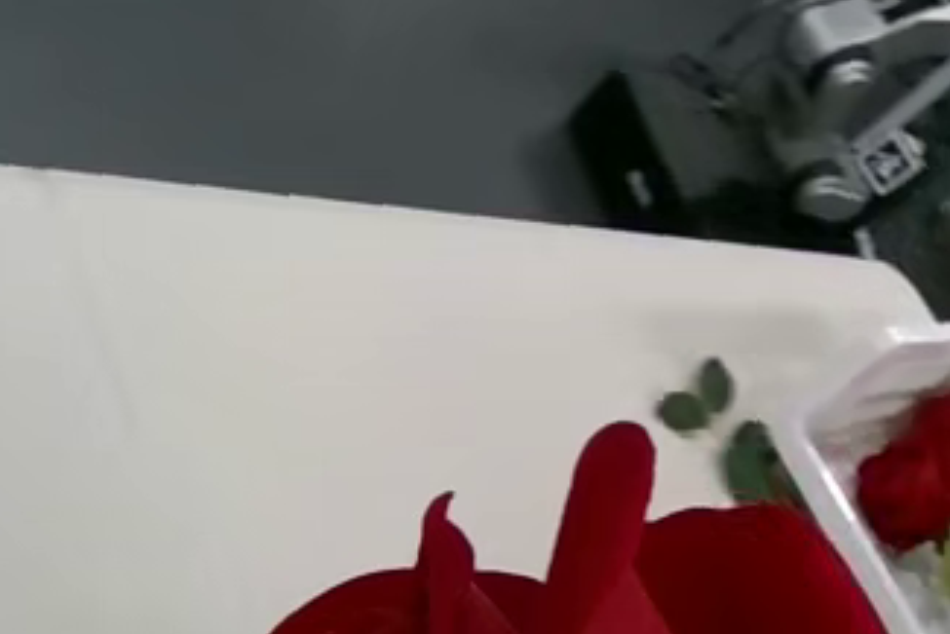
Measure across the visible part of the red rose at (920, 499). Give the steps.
True span ≈ 7.5 cm
Edge pixels: (884, 448), (946, 536)
Span in the image = √((946 − 884)² + (536 − 448)²) = 108 px
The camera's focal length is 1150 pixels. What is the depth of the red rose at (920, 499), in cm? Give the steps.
Distance = focal length × true span ÷ span in the image = 1150 × 7.5 ÷ 108 = 79.9 cm
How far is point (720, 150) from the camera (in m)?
2.47
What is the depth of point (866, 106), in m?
2.31
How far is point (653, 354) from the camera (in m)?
0.76
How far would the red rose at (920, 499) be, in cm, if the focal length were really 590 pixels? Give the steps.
Distance = focal length × true span ÷ span in the image = 590 × 7.5 ÷ 108 = 41.0 cm
